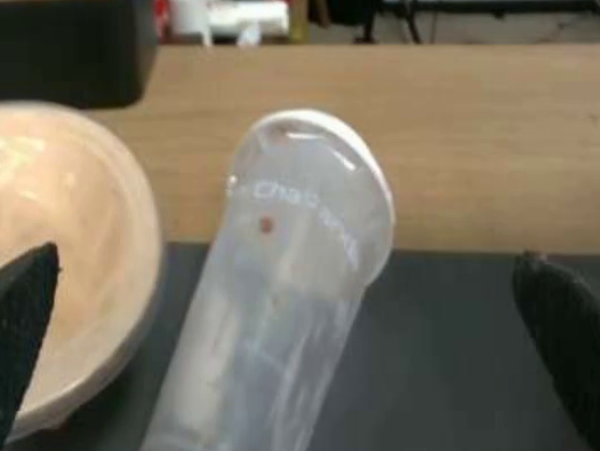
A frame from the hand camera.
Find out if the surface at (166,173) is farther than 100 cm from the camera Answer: no
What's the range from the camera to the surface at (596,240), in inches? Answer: 14.3 in
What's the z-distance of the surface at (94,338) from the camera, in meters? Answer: 0.205 m
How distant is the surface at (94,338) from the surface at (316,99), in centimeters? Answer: 30.9 cm
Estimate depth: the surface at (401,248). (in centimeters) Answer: 35.2 cm
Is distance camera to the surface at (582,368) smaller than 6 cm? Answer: no
